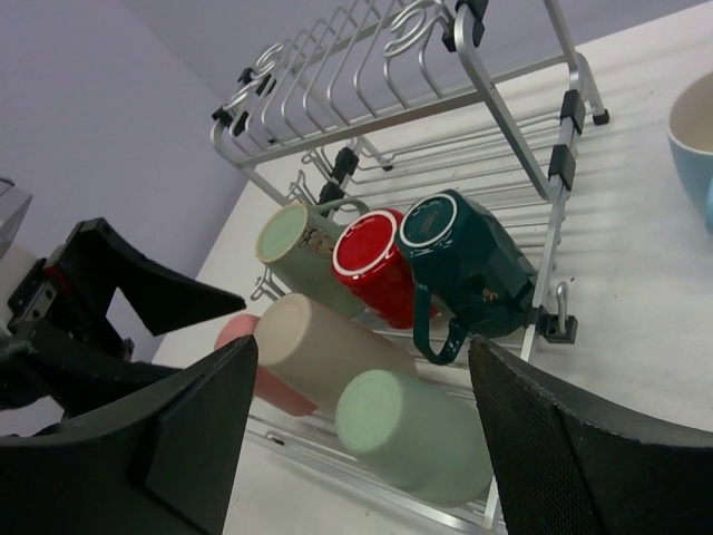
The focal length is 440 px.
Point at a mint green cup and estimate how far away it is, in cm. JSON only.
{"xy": [419, 437], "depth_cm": 25.0}
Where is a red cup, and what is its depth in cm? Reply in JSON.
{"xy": [370, 266], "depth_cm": 36.3}
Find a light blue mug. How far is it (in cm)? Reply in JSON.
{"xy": [692, 112], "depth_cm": 29.3}
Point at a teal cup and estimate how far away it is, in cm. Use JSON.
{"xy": [466, 261], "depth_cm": 29.3}
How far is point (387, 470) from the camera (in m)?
0.26
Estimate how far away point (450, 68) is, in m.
0.70
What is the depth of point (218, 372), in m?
0.11
